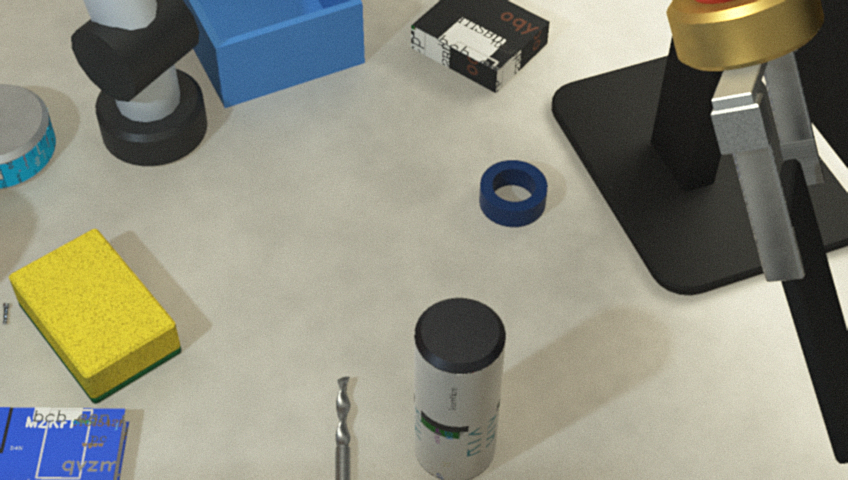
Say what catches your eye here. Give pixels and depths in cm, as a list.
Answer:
- can (457, 387): 77.7 cm
- phone (817, 312): 69.2 cm

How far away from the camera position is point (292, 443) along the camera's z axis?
885mm

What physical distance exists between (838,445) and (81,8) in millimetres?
732

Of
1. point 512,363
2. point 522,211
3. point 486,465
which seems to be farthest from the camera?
point 522,211

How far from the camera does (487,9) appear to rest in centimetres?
110.9

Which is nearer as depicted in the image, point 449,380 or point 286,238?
point 449,380

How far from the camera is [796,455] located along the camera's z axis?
0.882 m

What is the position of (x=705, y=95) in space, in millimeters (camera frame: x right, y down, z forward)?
(193, -99, 932)

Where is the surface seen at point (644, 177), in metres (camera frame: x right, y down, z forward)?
(0.165, -0.047, 1.018)

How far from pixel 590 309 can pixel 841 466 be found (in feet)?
0.646

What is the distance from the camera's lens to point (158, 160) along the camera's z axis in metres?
1.026

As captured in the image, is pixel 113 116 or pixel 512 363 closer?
pixel 512 363

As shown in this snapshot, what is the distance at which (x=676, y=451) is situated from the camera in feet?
2.898

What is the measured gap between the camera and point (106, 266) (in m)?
0.931

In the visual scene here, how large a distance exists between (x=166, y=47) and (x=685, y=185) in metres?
0.391

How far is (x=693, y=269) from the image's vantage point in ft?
3.163

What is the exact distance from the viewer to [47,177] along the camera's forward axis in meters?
1.027

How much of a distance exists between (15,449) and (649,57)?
0.584 m
